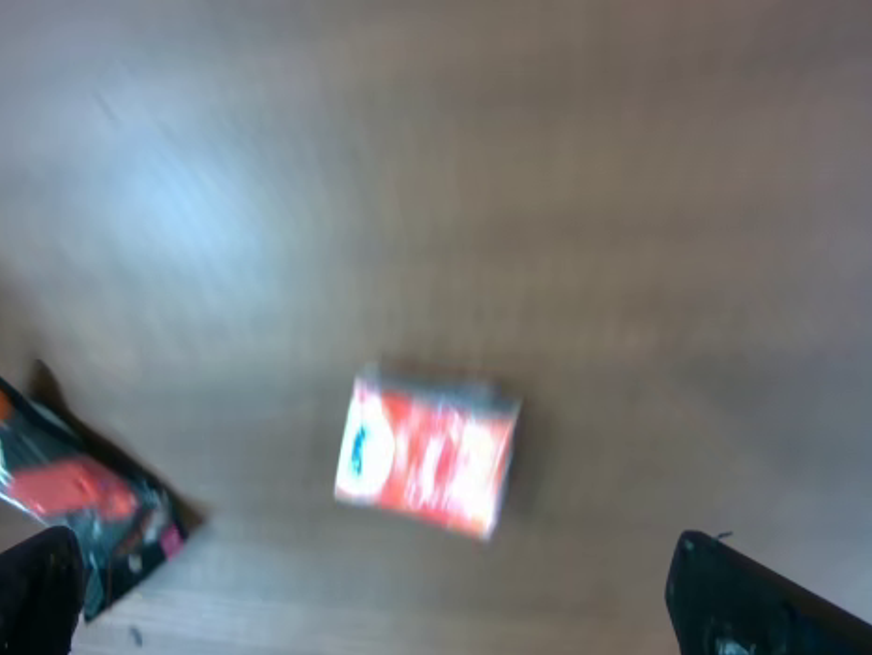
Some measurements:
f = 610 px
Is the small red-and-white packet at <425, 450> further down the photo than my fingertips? No.
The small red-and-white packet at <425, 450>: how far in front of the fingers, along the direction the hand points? The fingertips would come level with the small red-and-white packet at <425, 450> after a forward move of 14 cm.
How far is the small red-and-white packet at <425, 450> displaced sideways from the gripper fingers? Lining my fingers up with the small red-and-white packet at <425, 450> takes a sideways move of 2 cm right.
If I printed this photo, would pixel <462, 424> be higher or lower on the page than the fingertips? In the photo, pixel <462, 424> appears higher than the fingertips.
